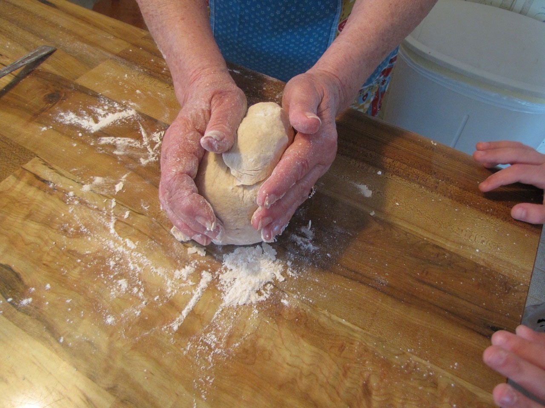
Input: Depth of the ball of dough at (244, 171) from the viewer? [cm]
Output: 41.2
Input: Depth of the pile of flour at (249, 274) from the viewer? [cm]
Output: 45.0
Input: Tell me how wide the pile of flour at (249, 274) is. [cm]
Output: 5.8
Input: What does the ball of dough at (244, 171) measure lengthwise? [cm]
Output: 14.1
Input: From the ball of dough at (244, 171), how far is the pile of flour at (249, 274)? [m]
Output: 0.108
